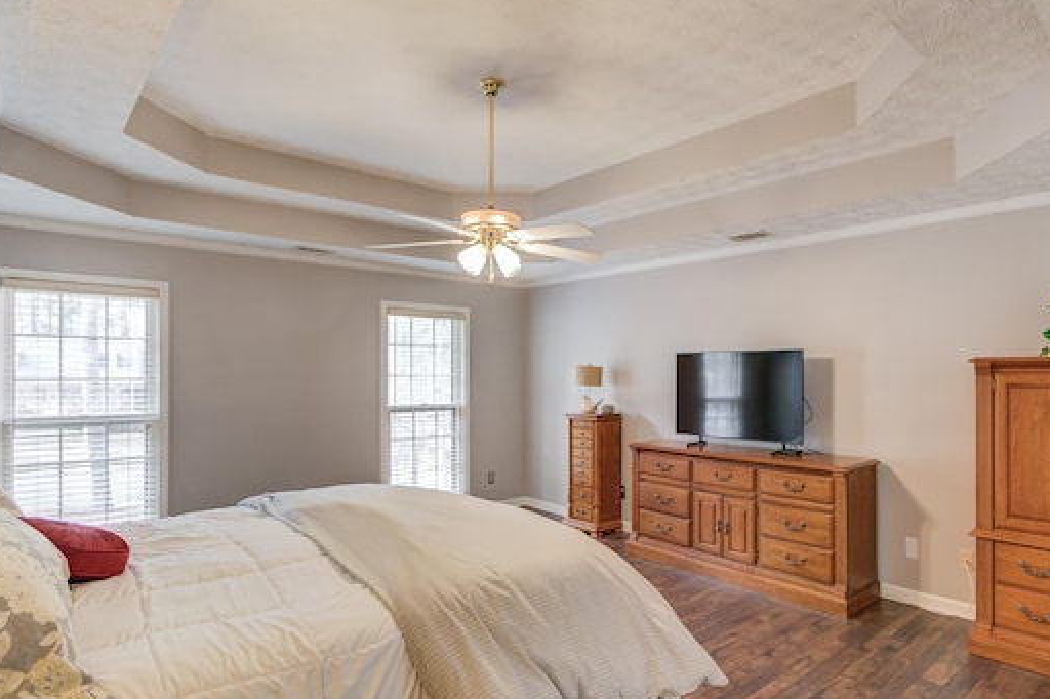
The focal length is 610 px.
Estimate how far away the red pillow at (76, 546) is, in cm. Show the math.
Endpoints: (26, 523), (123, 538)
Actual size: about 33.2 cm
Apparent size = sqrt((123 - 26)^2 + (538 - 523)^2) = 98 px
Depth = focal length * actual size / apparent size = 610 * 33.2 / 98 = 206.7 cm
